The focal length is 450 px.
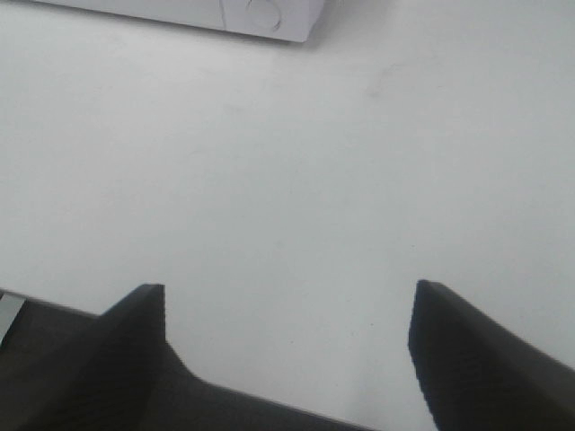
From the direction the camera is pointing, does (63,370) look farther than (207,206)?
No

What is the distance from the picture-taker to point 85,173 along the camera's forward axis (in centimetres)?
42.5

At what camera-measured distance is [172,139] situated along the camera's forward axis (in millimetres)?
440

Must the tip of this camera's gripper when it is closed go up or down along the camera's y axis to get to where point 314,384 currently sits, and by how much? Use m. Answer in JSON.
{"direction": "down", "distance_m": 0.101}

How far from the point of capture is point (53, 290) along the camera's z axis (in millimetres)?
366

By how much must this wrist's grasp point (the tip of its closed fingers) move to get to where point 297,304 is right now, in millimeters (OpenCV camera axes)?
(8, 52, 230)

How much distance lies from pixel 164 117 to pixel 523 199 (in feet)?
1.127

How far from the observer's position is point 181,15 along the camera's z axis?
0.485 m

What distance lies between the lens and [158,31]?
0.518 metres

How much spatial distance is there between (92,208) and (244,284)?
158mm

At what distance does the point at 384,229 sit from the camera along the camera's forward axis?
38.0 cm

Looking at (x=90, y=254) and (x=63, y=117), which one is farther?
(x=63, y=117)

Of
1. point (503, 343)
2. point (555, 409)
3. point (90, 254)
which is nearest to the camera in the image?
point (555, 409)

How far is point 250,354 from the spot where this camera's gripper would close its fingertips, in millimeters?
231

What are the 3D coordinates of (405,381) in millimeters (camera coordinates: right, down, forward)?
(83, 129, 319)

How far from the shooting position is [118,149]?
1.435ft

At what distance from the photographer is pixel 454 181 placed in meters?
0.402

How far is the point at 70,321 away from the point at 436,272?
29.0 cm

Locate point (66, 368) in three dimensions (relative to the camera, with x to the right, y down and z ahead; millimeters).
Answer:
(-37, 29, 77)

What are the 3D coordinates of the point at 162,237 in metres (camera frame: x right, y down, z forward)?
(-0.108, 0.034, 0.386)

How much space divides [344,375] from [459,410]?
0.244 meters

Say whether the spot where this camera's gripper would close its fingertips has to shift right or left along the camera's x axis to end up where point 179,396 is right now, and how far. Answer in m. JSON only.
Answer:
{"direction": "left", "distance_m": 0.077}

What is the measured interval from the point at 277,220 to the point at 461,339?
301mm

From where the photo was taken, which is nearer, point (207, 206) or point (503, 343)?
point (503, 343)

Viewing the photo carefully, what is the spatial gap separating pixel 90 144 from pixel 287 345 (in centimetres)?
27.5

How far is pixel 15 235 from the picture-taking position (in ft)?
1.297

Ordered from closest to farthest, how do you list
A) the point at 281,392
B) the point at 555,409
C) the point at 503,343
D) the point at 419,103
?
1. the point at 555,409
2. the point at 503,343
3. the point at 281,392
4. the point at 419,103
